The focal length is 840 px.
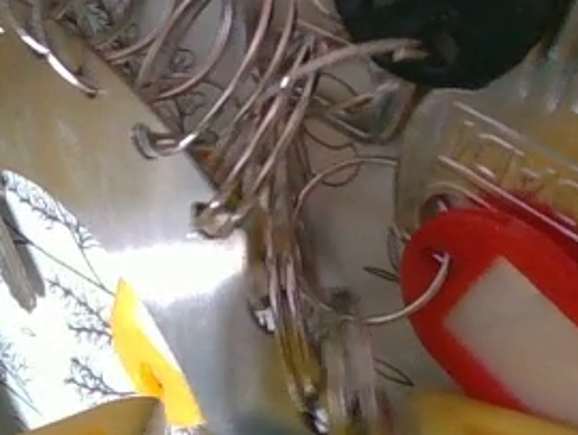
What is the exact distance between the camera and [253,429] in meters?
0.098

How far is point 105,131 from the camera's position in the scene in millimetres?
104

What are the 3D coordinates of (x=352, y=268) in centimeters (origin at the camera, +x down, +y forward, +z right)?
(0.6, 9.9, 0.7)

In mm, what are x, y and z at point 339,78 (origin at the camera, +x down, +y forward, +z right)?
(-15, 90, 5)

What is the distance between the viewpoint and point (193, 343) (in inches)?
4.05

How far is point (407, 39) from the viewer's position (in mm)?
76

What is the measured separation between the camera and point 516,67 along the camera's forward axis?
7.6cm

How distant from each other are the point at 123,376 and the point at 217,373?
0.148 feet

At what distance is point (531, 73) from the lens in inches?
2.97

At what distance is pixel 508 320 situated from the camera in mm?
85

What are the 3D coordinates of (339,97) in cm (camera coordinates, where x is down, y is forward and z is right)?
(-1.3, 9.1, 0.6)

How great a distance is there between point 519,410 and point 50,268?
89 millimetres

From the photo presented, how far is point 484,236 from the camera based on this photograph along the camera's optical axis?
8.2cm

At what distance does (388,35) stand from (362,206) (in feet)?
0.078

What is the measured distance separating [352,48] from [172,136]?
0.026 m

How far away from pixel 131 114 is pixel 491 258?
4.5 cm

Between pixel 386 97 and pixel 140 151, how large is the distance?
3.1cm

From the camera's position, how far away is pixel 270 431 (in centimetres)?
9.7
